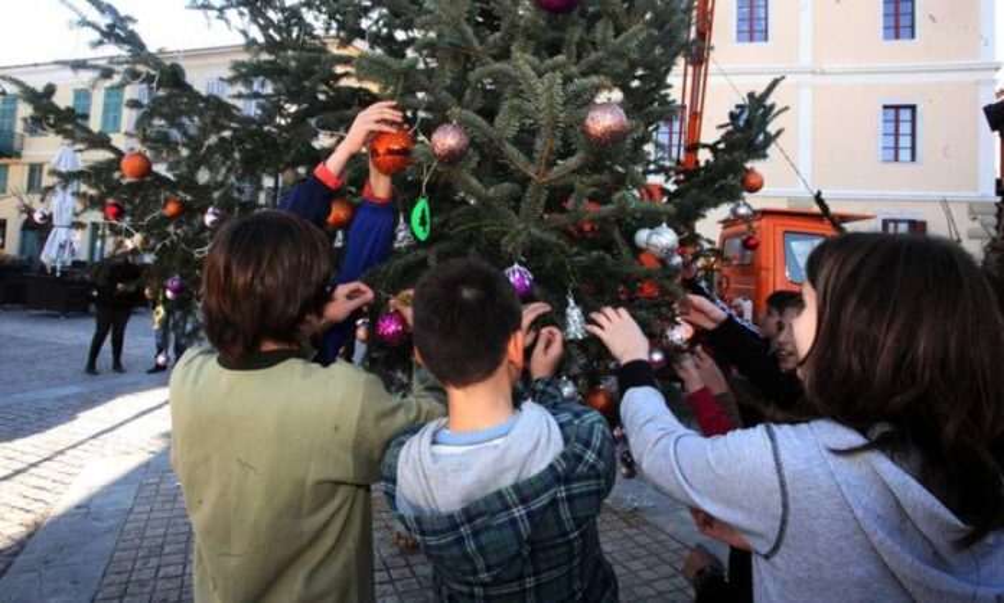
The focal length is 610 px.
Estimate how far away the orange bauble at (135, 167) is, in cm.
280.7
